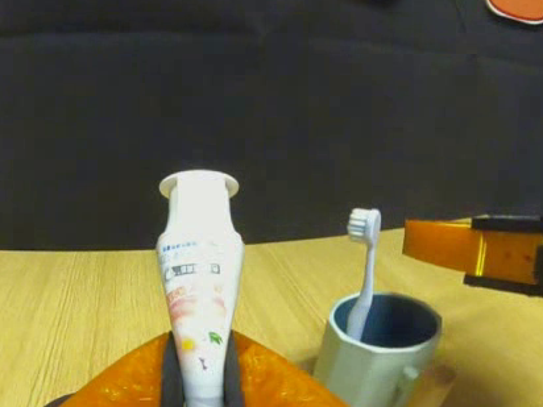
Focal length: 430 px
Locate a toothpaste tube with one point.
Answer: [199, 281]
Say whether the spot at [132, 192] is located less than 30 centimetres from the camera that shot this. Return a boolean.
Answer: false
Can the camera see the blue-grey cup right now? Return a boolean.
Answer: true
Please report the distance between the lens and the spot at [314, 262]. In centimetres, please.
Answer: ~58.1 centimetres
